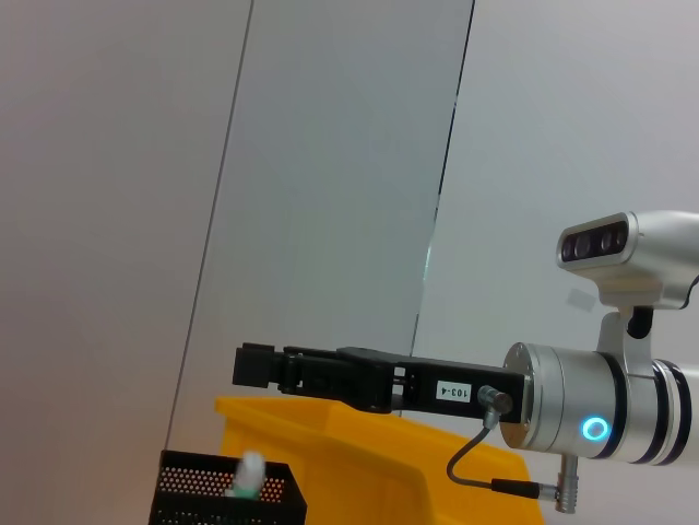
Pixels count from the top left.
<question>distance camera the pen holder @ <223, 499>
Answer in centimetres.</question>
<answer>Close to 31.2 cm.</answer>
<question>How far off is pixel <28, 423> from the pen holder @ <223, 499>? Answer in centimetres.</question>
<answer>Roughly 19.3 cm in a straight line.</answer>
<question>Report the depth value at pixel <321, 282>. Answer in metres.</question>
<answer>Depth: 0.686 m.</answer>
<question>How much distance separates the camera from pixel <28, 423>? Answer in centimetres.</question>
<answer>Somewhere near 43.6 cm.</answer>
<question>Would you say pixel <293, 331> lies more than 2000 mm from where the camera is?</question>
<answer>no</answer>
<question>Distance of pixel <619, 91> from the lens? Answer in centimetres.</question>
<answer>Its depth is about 80.3 cm.</answer>
